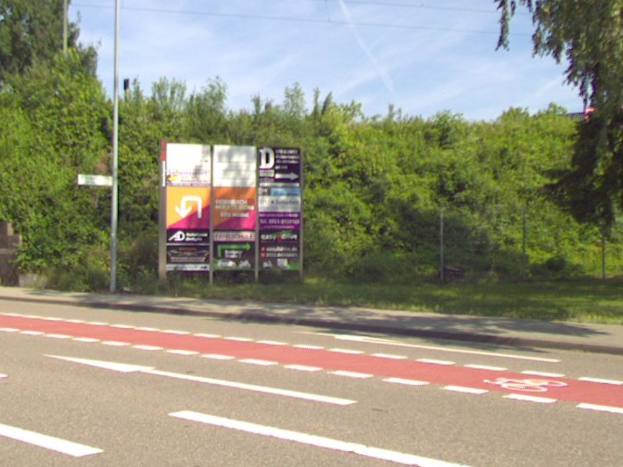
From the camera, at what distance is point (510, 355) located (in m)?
12.8

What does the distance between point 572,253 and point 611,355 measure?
1597cm

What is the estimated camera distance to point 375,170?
3218cm

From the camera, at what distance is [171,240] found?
23.6m

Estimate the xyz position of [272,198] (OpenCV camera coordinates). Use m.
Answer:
(-1.14, -0.96, 24.41)

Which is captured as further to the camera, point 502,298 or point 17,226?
point 17,226

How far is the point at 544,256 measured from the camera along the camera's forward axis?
3050 cm

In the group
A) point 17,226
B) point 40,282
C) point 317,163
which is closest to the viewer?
point 40,282

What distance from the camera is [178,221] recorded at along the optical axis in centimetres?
2360

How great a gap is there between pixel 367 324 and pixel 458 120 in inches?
849

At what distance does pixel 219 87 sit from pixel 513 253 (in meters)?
12.7

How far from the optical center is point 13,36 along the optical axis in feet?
149

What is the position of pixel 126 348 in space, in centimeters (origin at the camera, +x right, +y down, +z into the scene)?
(-265, 160, 1231)

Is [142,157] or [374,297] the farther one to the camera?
[142,157]

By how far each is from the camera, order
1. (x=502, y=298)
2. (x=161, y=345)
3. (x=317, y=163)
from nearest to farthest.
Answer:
(x=161, y=345)
(x=502, y=298)
(x=317, y=163)

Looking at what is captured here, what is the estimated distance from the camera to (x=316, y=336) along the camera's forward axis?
591 inches

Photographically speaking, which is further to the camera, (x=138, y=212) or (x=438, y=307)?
(x=138, y=212)

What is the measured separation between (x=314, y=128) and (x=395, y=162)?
11.8 ft

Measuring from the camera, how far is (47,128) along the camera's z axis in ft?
102

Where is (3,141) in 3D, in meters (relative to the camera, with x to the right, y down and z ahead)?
(-10.81, -3.15, 29.72)

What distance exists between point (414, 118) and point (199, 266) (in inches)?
626

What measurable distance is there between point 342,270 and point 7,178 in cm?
1199

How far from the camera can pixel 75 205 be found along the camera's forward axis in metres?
27.5
